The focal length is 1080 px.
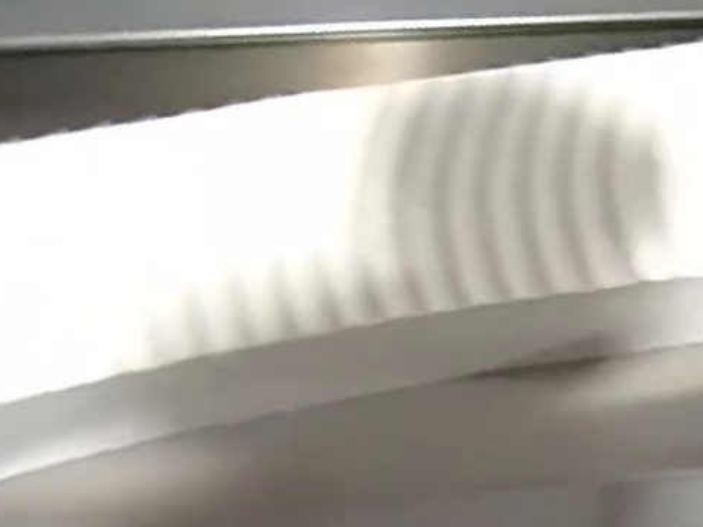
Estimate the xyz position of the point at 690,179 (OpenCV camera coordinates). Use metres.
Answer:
(0.147, -0.036, 0.457)

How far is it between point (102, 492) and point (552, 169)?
0.29 m

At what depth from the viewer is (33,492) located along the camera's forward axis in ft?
1.87

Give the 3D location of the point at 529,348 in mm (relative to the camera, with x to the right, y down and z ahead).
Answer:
(87, 42, 528)

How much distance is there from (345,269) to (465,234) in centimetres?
5.3

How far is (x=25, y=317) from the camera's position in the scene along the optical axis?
46.3cm

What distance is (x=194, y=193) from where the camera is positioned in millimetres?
474

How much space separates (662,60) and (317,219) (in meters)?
0.17

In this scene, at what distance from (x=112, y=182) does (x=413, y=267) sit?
13.3 cm

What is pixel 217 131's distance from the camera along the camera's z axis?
1.577 ft

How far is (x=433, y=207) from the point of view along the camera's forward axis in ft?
1.52

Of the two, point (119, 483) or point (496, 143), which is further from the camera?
point (119, 483)

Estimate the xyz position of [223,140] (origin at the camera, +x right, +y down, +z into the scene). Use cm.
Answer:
(-5.4, -5.3, 47.9)

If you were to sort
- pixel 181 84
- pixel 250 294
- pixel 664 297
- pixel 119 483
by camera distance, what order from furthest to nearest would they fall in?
pixel 181 84, pixel 119 483, pixel 664 297, pixel 250 294

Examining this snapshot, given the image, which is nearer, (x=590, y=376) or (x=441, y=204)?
(x=441, y=204)

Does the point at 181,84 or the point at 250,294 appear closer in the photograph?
the point at 250,294

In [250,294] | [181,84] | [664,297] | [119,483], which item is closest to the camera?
[250,294]

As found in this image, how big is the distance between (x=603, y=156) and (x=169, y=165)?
0.614ft

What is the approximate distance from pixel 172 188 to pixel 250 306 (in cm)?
6.4

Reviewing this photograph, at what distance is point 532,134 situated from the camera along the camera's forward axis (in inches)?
18.58

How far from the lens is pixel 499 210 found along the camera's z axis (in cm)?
46.0

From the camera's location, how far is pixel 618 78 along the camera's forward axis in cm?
47.7

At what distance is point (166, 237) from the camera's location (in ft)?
1.54
